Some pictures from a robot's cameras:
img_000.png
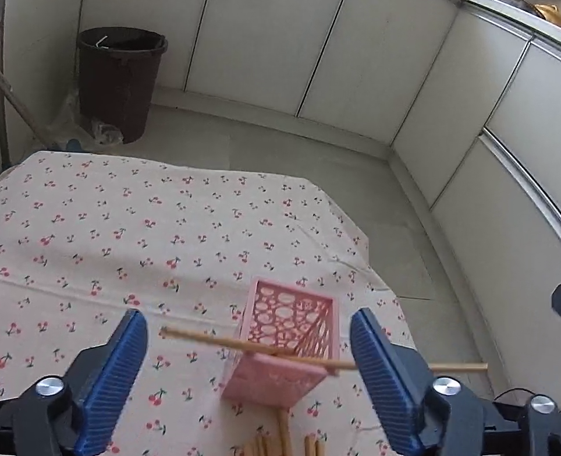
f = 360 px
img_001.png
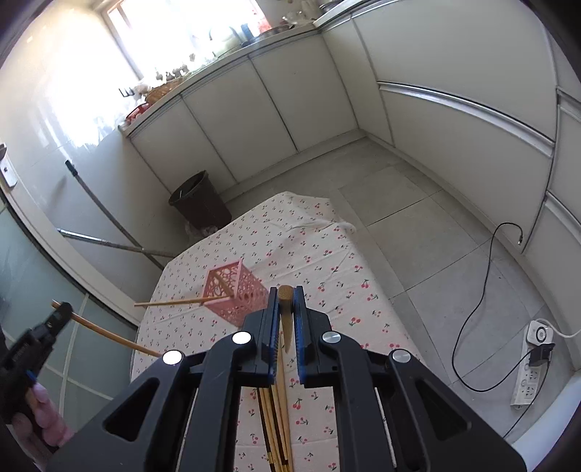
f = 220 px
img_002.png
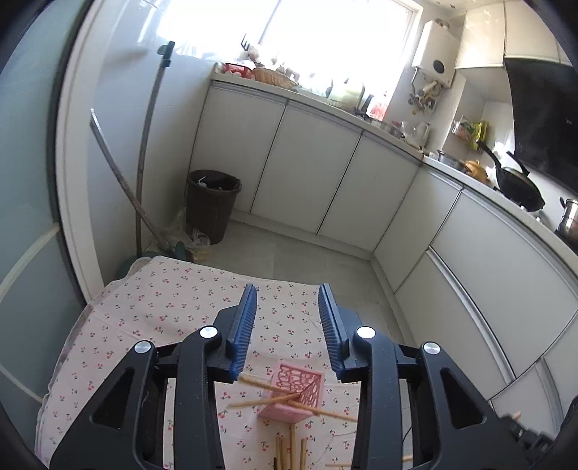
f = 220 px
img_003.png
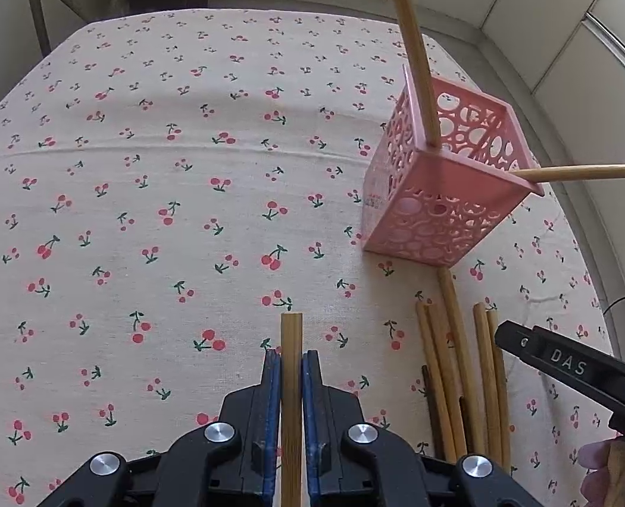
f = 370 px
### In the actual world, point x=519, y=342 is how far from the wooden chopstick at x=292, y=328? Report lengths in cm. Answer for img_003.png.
About 14.8 cm.

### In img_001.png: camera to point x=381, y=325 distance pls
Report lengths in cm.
About 28.7 cm.

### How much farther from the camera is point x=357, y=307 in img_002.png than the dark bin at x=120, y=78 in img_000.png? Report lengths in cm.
22.7 cm.

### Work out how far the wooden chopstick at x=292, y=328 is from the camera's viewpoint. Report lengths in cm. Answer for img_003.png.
About 12.9 cm.

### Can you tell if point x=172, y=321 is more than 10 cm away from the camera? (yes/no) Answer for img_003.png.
Yes.

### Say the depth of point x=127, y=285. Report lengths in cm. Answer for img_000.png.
About 35.3 cm.

